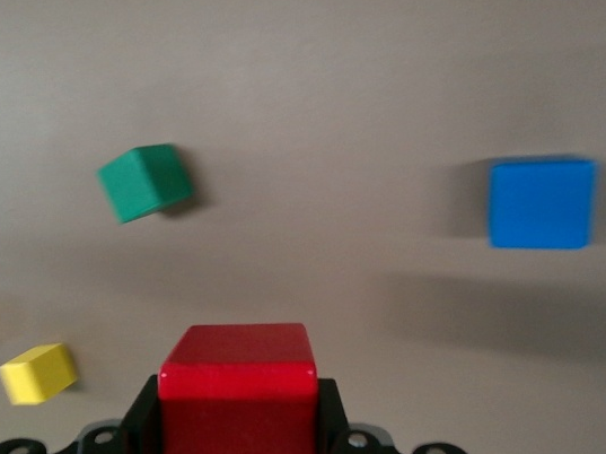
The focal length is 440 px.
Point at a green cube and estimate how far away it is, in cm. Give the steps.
Location: (145, 182)
Opposite edges: (107, 196), (183, 165)
Size in pixels = sqrt((183 - 107)^2 + (196 - 165)^2) = 82 px
True size ≈ 7.0 cm
Distance from the camera = focal length * true size / size in pixels = 440 * 7.0 / 82 = 37.6 cm
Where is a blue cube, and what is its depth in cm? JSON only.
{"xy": [542, 202], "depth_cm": 24.4}
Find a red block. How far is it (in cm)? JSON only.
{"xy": [238, 410], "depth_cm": 13.7}
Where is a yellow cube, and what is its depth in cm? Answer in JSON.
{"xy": [38, 373], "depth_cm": 49.1}
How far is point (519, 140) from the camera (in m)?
0.28
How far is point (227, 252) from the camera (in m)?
0.39
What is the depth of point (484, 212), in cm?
30.3
